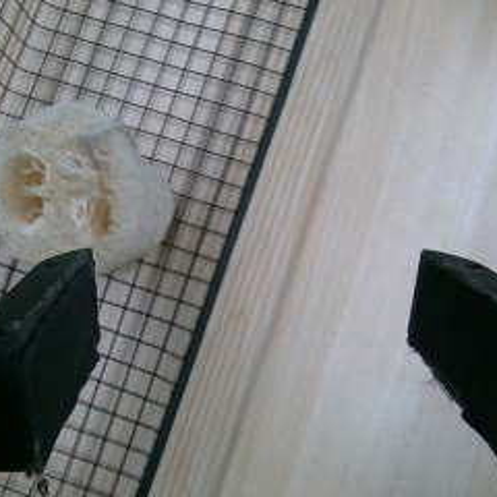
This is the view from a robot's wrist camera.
the loofah sponge range from camera: 15.6 cm.
width of the loofah sponge: 5.9 cm.
